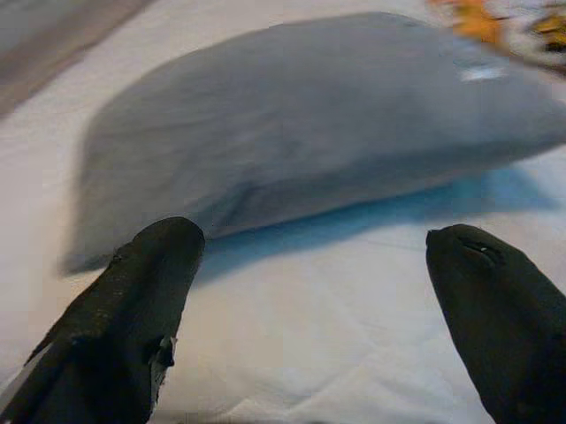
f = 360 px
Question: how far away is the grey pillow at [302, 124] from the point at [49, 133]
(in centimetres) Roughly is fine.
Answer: 51

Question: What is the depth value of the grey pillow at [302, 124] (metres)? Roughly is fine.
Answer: 0.27

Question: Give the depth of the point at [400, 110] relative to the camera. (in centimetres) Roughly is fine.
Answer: 27

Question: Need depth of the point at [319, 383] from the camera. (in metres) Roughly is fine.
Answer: 0.29

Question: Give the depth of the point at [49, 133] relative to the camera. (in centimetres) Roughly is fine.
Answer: 59

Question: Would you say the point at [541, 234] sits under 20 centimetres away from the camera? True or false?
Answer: False

